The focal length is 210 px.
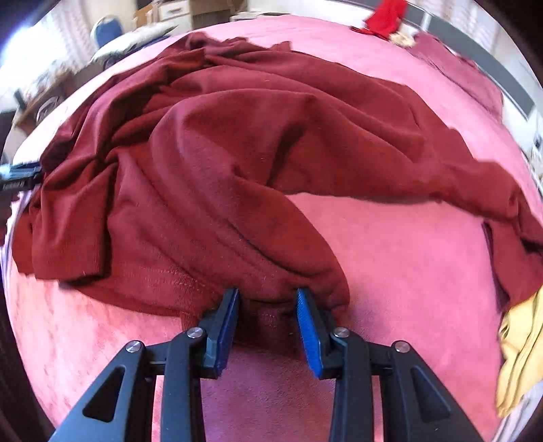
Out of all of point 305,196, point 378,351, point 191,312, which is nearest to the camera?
point 378,351

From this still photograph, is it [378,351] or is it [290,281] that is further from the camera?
[290,281]

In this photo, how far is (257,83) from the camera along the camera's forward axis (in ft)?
0.48

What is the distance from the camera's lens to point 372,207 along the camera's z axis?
0.474 ft

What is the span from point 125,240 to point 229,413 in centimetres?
12.6

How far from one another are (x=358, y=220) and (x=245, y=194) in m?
0.08

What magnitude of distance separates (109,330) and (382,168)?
228mm

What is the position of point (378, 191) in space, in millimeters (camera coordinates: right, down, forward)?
(86, -36, 143)

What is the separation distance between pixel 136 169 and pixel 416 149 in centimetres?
24.1

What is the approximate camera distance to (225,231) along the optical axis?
0.355ft

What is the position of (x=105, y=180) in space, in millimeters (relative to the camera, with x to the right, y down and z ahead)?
(-128, -46, 124)

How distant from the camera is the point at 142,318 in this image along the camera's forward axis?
0.11 metres

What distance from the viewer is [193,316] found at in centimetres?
10.2

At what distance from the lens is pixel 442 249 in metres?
0.13

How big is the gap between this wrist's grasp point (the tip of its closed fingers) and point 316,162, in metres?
0.10

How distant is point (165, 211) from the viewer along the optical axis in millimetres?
115

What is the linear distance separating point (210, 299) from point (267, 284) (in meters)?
0.03

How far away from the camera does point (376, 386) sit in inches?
3.41

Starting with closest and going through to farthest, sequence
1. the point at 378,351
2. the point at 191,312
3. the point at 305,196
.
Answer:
the point at 378,351, the point at 191,312, the point at 305,196

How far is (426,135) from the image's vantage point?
158 mm

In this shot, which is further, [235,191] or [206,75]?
[206,75]

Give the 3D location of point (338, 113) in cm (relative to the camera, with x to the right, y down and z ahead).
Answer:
(5.1, -8.9, 12.4)

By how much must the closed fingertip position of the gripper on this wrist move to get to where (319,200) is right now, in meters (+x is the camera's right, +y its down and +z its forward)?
(0.036, -0.063, 0.016)

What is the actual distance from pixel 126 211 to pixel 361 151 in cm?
17.0

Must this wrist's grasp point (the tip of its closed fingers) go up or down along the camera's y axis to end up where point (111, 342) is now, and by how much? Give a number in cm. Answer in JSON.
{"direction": "down", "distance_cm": 3.4}

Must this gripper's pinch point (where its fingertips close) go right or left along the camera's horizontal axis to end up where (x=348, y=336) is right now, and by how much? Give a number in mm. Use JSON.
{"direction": "right", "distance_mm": 30}
